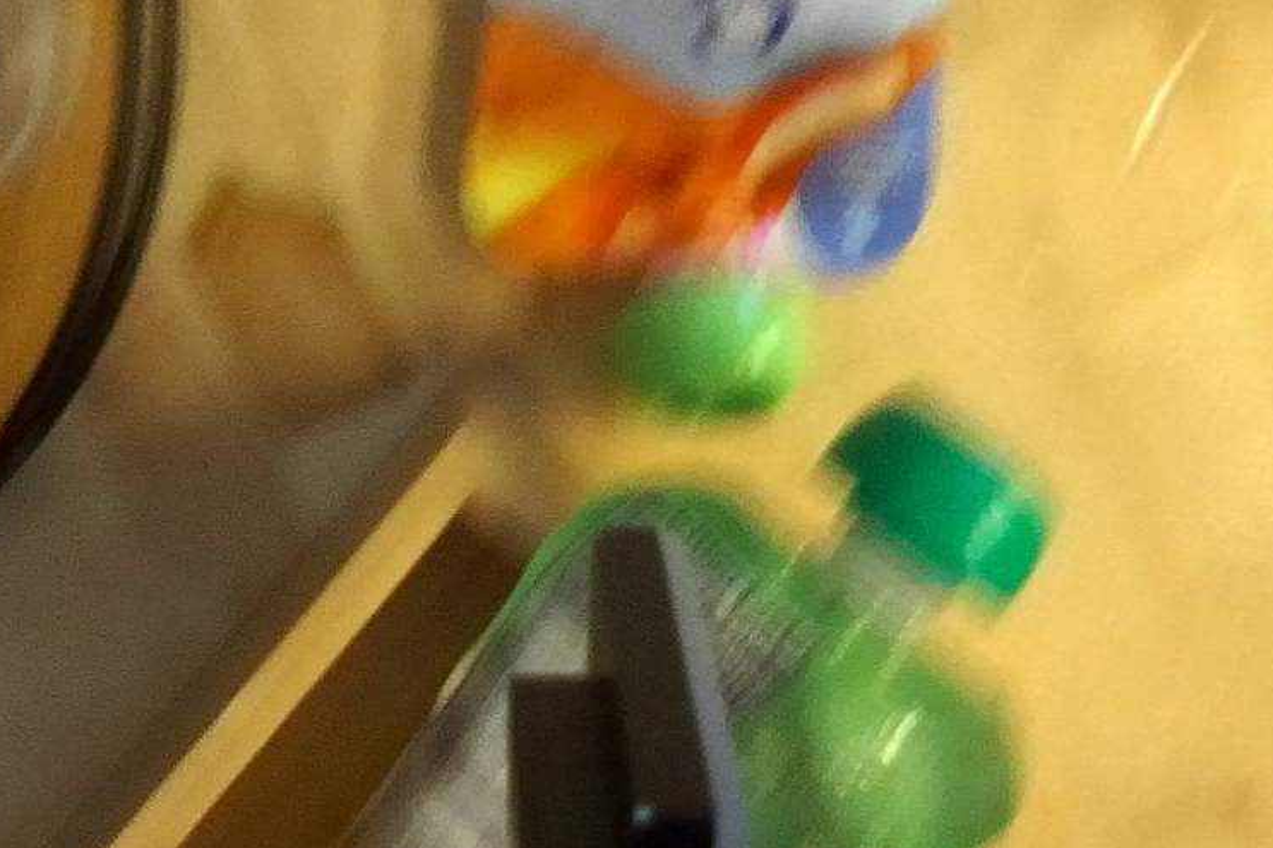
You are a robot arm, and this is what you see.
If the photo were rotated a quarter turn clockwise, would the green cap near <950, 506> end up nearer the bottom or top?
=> bottom
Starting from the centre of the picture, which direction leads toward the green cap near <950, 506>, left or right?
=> right
